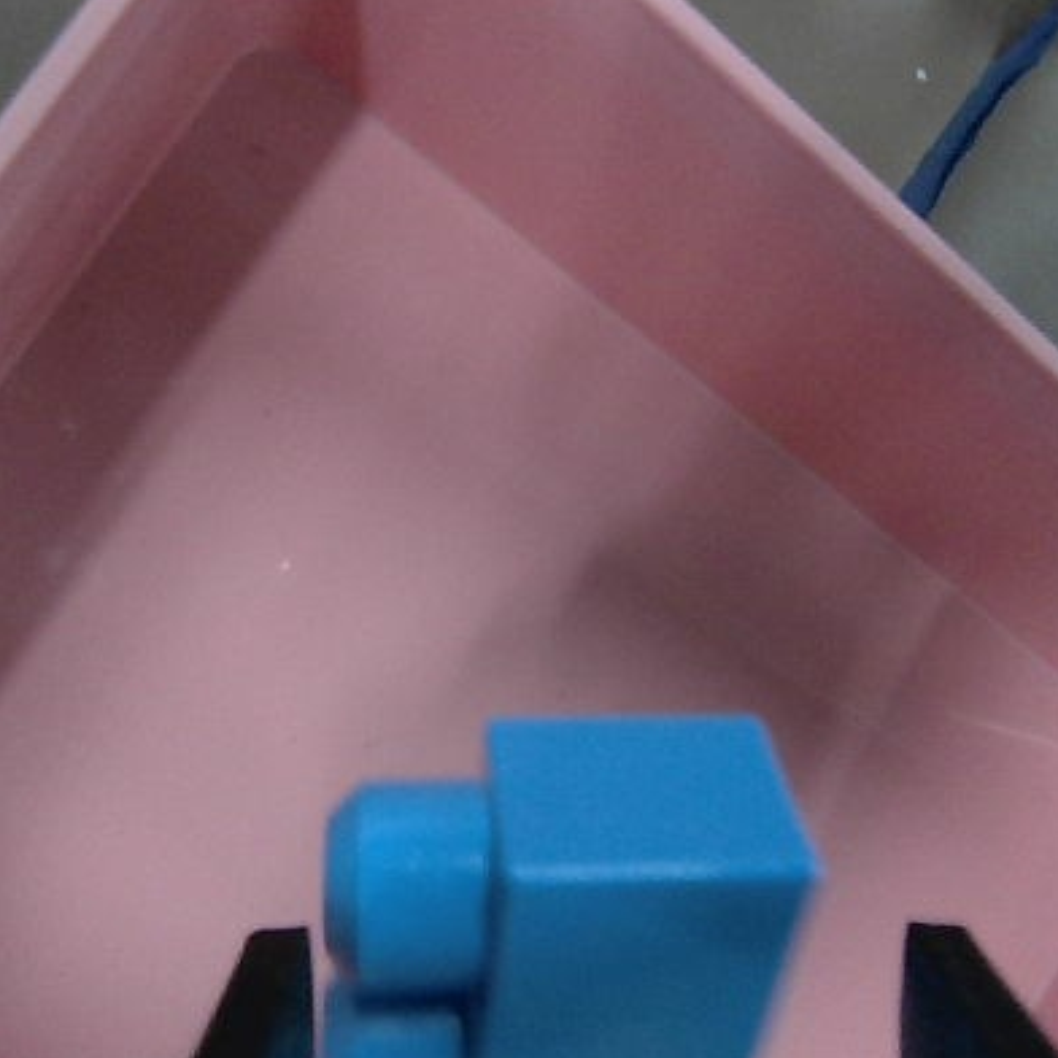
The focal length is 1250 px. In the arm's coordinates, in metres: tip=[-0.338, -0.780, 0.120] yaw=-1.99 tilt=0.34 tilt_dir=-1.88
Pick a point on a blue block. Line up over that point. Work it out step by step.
Blue block: pixel (611, 889)
Spot straight below the gripper: (617, 964)
Offset right in the picture ≈ -0.005 m
Offset up in the picture ≈ 0.013 m
Picture right, in the arm's axes = (cos(yaw), sin(yaw)) = (cos(-1.99), sin(-1.99)) = (-0.407, -0.913)
Picture up, in the arm's axes = (-sin(yaw), cos(yaw)) = (0.913, -0.407)
Move = offset right × picture right + offset up × picture up = -0.005 × (-0.407, -0.913) + 0.013 × (0.913, -0.407) = (0.014, -0.001) m
New position = tip + move = (-0.338, -0.780) + (0.014, -0.001) = (-0.324, -0.781) m
Length of the move = √(0.014² + (-0.001)²) = 0.014 m
Lined up before moving (within 0.02 m)? 0.014 < 0.02, so yes
